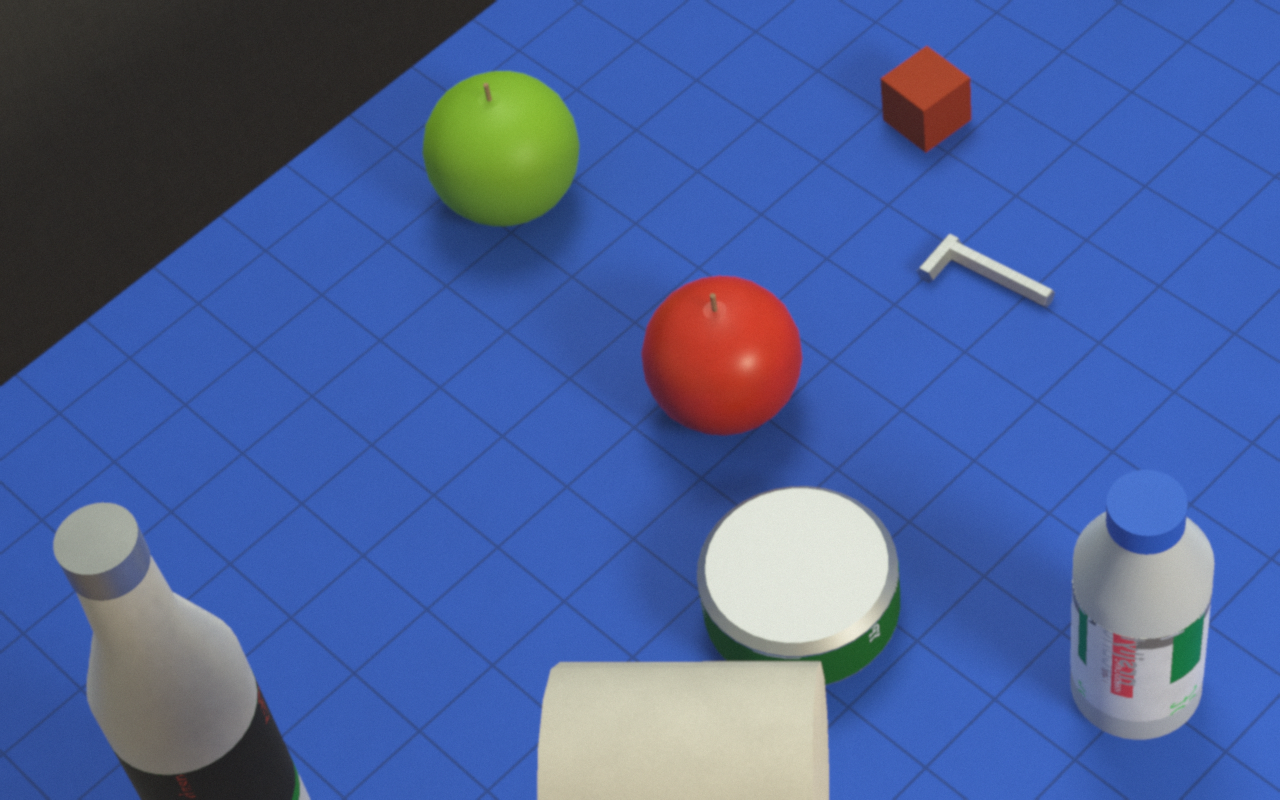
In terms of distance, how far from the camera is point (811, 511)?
1141 millimetres

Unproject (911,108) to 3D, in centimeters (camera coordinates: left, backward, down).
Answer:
(-13.0, -128.3, -14.0)

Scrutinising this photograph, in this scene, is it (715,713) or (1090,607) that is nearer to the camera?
(715,713)

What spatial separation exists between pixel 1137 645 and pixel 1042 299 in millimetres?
238

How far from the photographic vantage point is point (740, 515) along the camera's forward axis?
114.4cm

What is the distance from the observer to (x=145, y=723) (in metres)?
0.985

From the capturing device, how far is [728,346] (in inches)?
45.86

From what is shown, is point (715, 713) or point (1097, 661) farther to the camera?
point (1097, 661)

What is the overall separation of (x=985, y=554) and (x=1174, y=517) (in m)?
0.167

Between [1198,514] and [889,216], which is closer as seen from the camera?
[1198,514]

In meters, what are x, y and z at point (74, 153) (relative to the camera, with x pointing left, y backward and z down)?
(0.368, -1.747, -0.161)

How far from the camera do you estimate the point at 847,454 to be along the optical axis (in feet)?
3.935

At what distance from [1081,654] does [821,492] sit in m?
0.138

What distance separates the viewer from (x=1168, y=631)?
103.2cm

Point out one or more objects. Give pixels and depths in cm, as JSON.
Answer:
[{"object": "can", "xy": [800, 581], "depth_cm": 112.1}, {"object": "hex key", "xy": [983, 268], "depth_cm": 124.4}]

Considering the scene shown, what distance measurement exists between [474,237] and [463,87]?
0.249 feet

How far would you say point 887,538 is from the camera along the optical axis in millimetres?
1131

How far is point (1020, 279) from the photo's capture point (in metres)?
1.236
